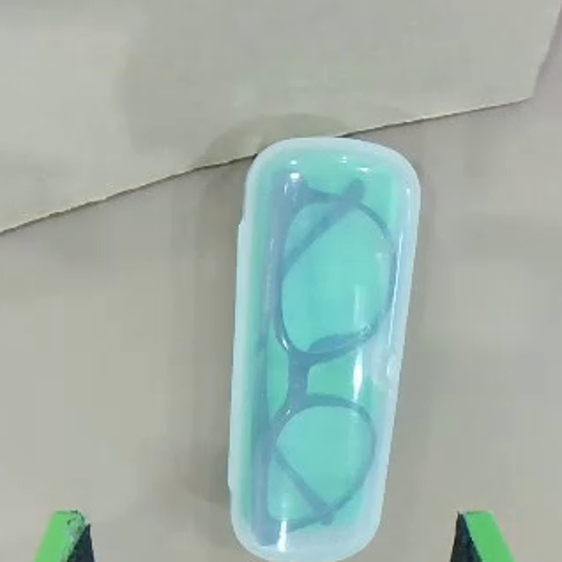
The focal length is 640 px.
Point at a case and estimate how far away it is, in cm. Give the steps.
Location: (324, 352)
Opposite edges: (234, 344), (399, 359)
Apparent span = √((399 - 234)² + (359 - 344)²) = 166 px
True span ≈ 6.1 cm
Distance from the camera = focal length · true span / apparent span = 640 · 6.1 / 166 = 23.5 cm
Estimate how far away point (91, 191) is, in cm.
20.9
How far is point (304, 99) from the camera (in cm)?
19.9
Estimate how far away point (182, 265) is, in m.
0.231
